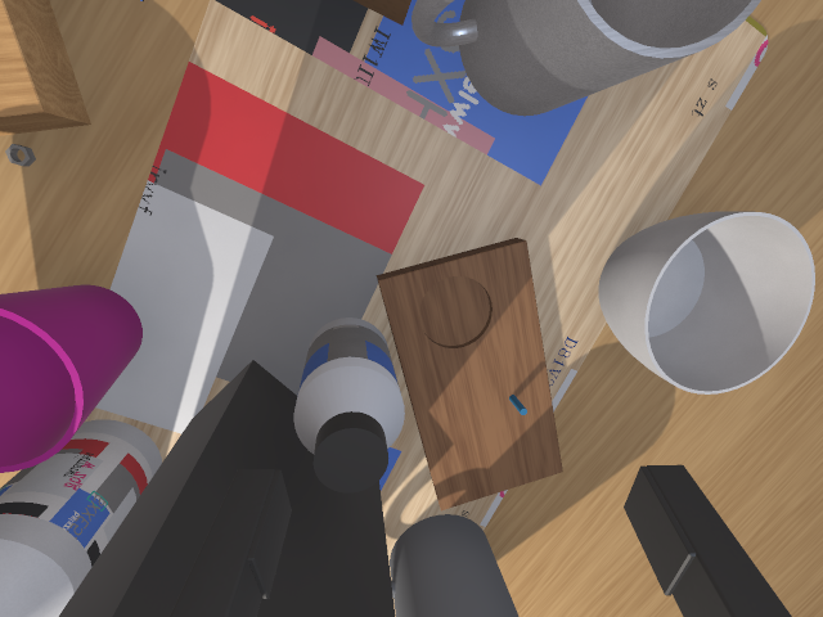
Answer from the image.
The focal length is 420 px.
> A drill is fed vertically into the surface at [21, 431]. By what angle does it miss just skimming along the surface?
8°
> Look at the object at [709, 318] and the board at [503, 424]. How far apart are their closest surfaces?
1.7 inches
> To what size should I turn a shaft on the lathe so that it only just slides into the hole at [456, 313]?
1.9 inches
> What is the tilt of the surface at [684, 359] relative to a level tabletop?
78°
